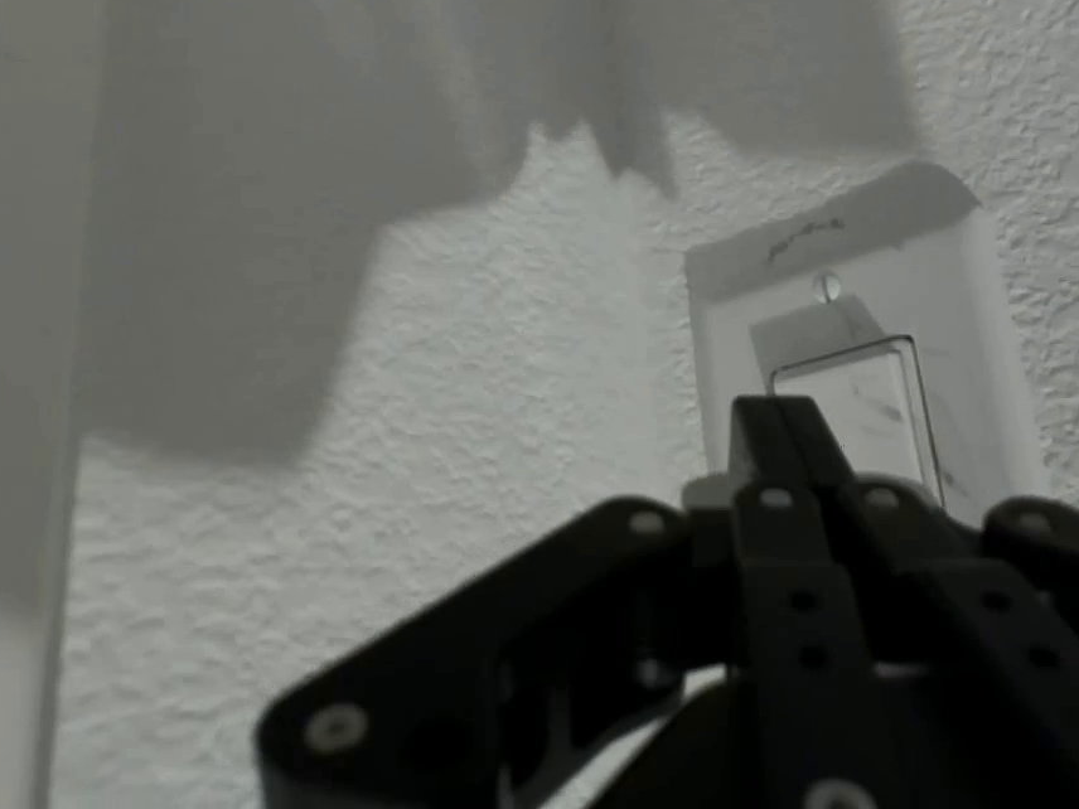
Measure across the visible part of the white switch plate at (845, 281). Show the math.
Real span ≈ 7.3 cm
Edges: (699, 394), (1012, 326)
Span in the image = √((1012 − 699)² + (394 − 326)²) = 320 px
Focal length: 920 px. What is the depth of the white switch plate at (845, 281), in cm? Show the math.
Depth = focal length × real span / span in the image = 920 × 7.3 / 320 = 21.0 cm
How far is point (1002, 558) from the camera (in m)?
0.115
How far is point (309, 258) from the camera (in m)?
0.171
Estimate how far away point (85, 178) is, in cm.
13.9
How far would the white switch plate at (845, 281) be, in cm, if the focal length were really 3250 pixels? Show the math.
Depth = focal length × real span / span in the image = 3250 × 7.3 / 320 = 74.1 cm
